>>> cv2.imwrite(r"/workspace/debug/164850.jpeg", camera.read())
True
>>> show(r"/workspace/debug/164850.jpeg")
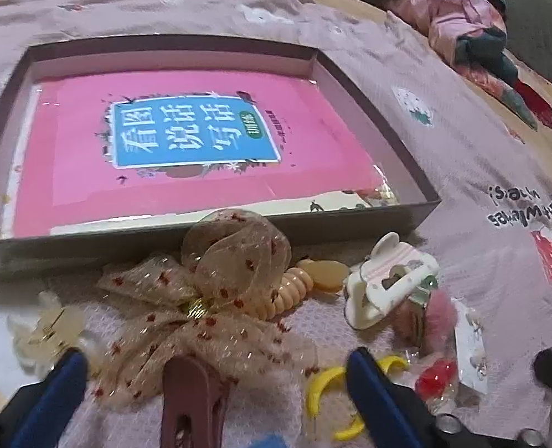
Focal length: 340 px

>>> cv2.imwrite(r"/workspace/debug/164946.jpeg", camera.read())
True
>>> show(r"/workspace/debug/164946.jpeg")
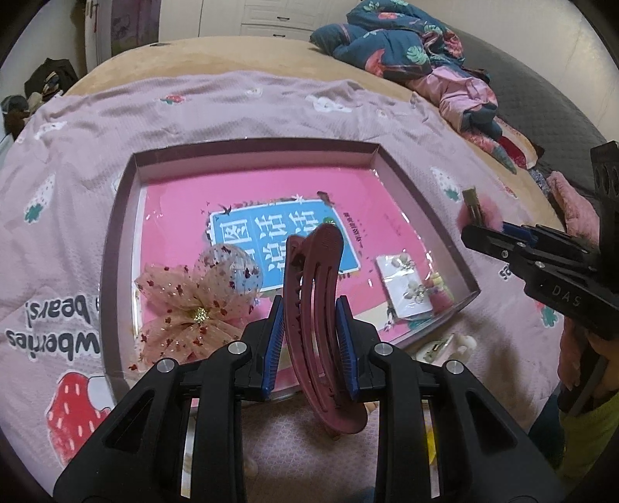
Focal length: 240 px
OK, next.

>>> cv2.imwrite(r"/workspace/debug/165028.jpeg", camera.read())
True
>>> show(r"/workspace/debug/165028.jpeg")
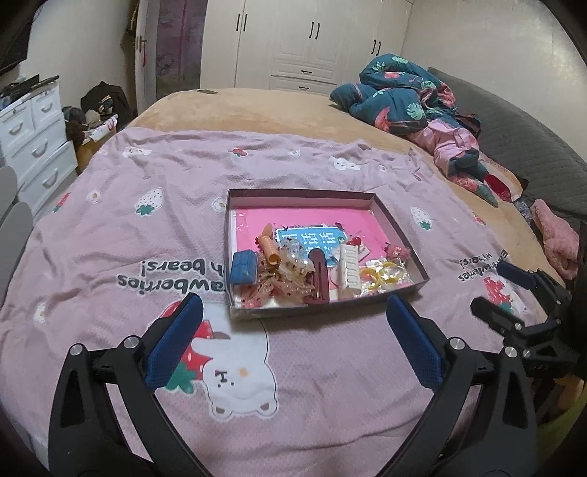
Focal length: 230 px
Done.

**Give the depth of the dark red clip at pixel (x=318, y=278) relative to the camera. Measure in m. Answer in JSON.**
{"estimate_m": 0.30}

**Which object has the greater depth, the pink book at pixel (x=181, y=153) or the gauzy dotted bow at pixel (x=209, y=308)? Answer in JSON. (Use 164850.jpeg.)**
{"estimate": "pink book"}

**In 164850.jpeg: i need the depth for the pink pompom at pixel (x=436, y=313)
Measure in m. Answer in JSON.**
{"estimate_m": 0.18}

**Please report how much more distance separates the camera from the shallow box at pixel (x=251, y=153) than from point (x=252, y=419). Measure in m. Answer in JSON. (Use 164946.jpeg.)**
{"estimate_m": 0.12}

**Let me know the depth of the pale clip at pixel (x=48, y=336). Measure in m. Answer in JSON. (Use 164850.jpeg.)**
{"estimate_m": 0.12}

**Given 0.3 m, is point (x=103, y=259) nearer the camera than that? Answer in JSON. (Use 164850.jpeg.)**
{"estimate": true}

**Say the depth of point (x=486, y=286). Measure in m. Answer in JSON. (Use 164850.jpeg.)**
{"estimate_m": 0.25}

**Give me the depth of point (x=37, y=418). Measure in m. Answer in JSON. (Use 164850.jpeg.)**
{"estimate_m": 0.06}

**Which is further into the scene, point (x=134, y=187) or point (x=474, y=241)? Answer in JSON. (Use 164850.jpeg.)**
{"estimate": "point (x=474, y=241)"}

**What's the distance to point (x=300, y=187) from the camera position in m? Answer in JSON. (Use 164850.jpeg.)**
{"estimate_m": 0.25}

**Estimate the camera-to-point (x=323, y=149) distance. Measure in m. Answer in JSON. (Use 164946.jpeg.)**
{"estimate_m": 0.27}

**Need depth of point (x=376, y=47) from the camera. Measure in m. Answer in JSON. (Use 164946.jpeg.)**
{"estimate_m": 0.75}

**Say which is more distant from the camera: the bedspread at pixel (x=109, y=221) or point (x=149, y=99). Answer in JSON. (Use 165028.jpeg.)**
{"estimate": "point (x=149, y=99)"}

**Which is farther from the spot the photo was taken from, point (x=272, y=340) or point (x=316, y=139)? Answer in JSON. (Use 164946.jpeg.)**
{"estimate": "point (x=316, y=139)"}

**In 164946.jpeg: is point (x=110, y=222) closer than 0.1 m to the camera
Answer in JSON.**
{"estimate": false}

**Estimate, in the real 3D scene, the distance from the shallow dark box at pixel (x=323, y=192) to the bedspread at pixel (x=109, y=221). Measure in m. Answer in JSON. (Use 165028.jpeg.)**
{"estimate_m": 0.41}

